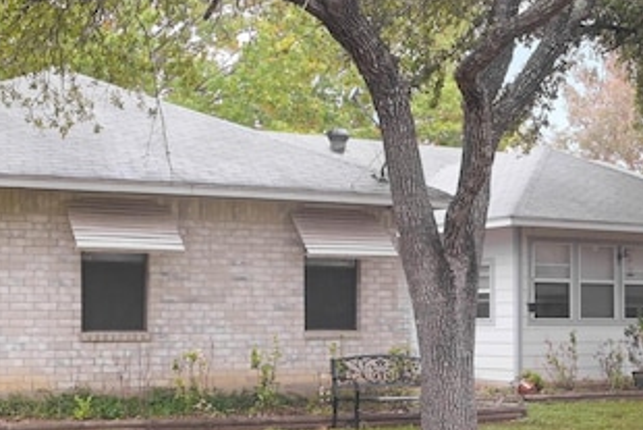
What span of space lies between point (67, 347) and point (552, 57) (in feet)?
24.4

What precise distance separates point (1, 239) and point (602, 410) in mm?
8590

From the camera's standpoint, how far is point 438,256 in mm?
7211

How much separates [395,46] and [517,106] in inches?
123

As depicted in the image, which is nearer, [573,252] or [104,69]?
[104,69]

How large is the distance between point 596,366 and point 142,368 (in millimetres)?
8291

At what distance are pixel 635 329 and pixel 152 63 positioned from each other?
1116 centimetres

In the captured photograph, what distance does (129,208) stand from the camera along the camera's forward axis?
12.6m

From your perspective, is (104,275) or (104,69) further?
(104,275)

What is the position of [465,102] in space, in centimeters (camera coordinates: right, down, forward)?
(110, -84, 716)

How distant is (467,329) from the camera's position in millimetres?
7199

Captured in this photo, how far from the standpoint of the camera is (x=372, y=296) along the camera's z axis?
1403 cm

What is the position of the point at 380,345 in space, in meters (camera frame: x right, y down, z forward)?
(0.89, 1.96, 13.93)

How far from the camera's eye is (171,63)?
29.3ft

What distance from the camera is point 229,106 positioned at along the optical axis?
84.9ft

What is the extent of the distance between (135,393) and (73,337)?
109 cm

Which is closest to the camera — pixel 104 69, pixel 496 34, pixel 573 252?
pixel 496 34

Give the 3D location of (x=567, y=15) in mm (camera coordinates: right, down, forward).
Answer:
(2152, -1732, 8275)

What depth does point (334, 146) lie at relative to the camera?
671 inches

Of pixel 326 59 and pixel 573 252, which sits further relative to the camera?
pixel 573 252

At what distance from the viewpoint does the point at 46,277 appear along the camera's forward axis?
12301 mm

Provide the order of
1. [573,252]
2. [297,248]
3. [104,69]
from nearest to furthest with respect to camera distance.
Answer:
1. [104,69]
2. [297,248]
3. [573,252]

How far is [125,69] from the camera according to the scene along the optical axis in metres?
9.25
